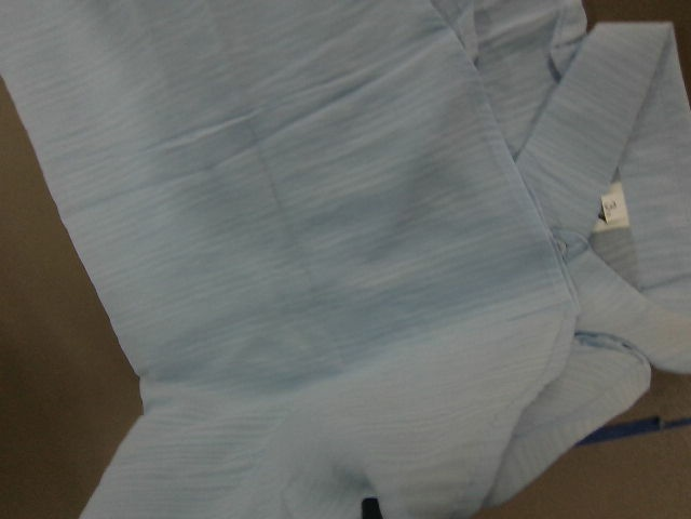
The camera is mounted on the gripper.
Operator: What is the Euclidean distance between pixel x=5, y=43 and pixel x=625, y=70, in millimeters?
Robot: 405 millimeters
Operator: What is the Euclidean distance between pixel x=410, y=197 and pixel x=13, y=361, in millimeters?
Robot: 365 millimeters
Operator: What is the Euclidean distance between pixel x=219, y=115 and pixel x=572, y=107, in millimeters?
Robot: 218 millimeters
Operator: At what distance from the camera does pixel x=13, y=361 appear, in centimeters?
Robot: 42.4 centimeters
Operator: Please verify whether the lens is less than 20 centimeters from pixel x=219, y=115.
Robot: no
